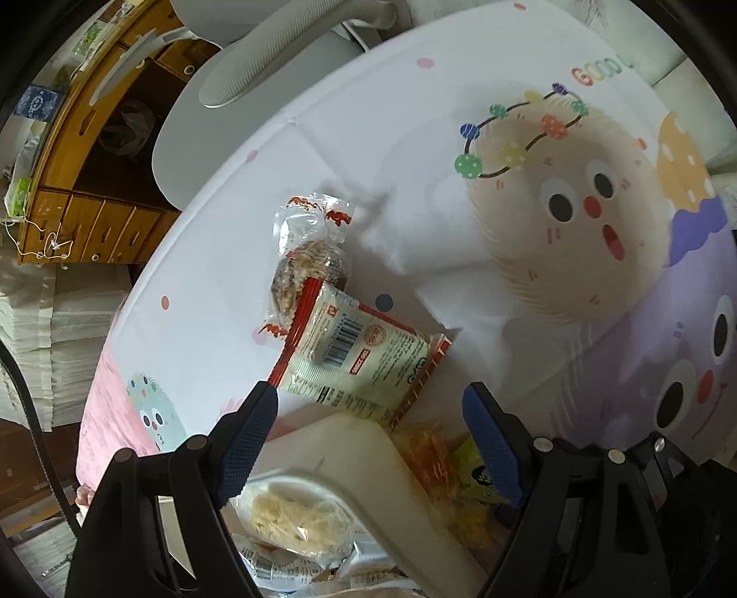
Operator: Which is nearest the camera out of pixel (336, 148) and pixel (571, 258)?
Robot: pixel (571, 258)
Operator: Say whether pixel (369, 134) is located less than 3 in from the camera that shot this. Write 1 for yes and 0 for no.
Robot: 0
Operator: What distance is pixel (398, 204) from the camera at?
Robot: 6.3 in
